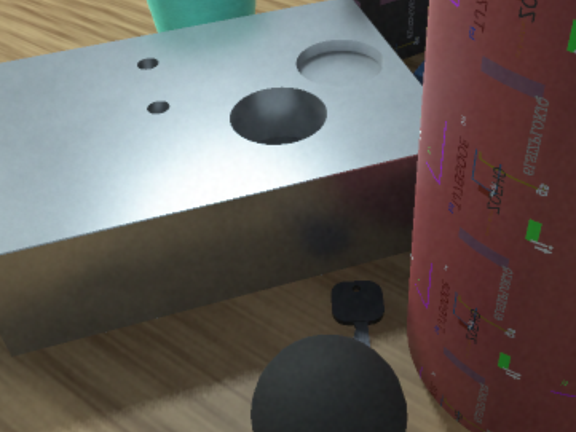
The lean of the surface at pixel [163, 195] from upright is 90 degrees.
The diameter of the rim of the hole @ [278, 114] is 4.7 centimeters.
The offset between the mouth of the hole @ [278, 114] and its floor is 3.1 centimeters.
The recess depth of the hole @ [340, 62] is 0.7 centimeters.
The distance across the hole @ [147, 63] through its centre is 1.2 centimeters.
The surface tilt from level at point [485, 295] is 89 degrees.
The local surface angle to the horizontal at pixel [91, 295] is 90 degrees.
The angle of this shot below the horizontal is 44 degrees.
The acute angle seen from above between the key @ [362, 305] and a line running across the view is 90 degrees.
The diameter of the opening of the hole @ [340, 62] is 4.6 centimeters.
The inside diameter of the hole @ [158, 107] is 1.1 centimeters.
